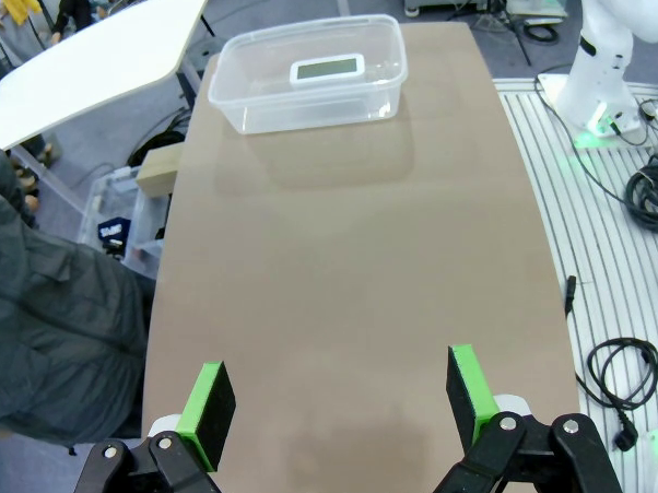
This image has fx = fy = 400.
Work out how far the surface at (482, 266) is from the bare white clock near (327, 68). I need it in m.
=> 0.451 metres
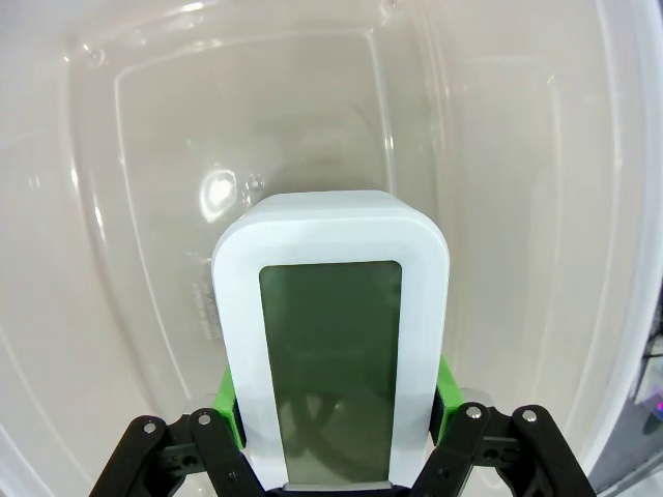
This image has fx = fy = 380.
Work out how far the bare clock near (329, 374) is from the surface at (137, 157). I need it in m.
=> 0.121 metres
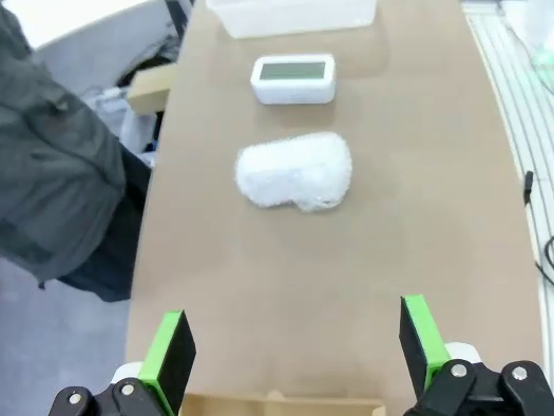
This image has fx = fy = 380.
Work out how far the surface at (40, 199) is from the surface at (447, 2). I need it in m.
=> 0.844 metres
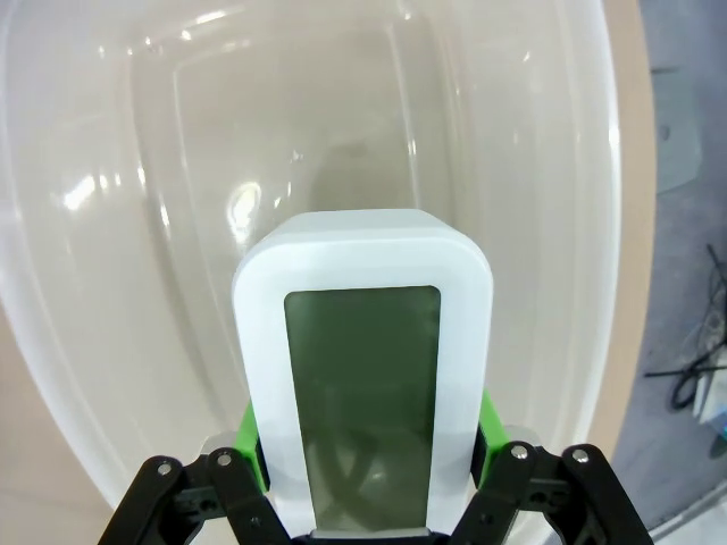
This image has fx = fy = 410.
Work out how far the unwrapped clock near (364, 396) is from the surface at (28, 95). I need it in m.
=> 0.250 metres
